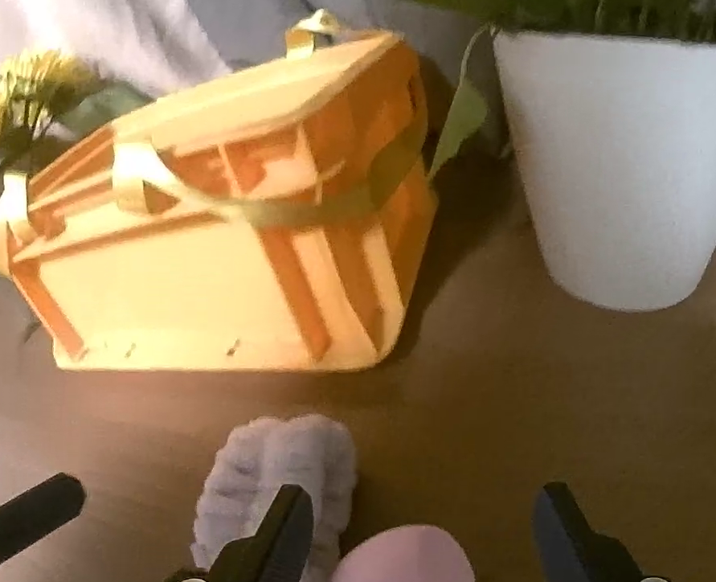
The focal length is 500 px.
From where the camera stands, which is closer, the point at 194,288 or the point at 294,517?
the point at 294,517

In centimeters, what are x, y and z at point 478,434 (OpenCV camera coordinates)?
(5.4, 6.5, 21.4)

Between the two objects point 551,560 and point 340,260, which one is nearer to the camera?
point 551,560

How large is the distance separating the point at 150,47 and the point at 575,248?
425 mm

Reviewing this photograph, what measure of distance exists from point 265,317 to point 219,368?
4.7 cm

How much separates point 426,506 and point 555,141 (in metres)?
0.171

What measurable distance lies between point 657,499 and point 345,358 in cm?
16.6

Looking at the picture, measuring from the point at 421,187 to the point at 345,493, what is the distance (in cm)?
20.6

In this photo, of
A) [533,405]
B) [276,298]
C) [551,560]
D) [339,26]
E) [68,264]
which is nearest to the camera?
[551,560]

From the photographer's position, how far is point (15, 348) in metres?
0.436

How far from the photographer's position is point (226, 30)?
0.440 m

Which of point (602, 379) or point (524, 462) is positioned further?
point (602, 379)

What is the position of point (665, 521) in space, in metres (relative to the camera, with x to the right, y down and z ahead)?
(0.120, 0.088, 0.151)

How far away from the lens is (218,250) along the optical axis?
24.0cm

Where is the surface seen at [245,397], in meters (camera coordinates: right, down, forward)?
(-0.065, 0.059, 0.273)

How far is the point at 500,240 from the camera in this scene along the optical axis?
0.330m

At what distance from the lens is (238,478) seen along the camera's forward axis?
184mm

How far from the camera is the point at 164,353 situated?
1.005 feet

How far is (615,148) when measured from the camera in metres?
0.187

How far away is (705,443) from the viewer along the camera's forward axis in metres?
0.171

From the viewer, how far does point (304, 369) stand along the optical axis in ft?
0.864

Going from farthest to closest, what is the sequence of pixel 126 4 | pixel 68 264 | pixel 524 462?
pixel 126 4 > pixel 68 264 > pixel 524 462

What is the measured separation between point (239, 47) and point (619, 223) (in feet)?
1.329
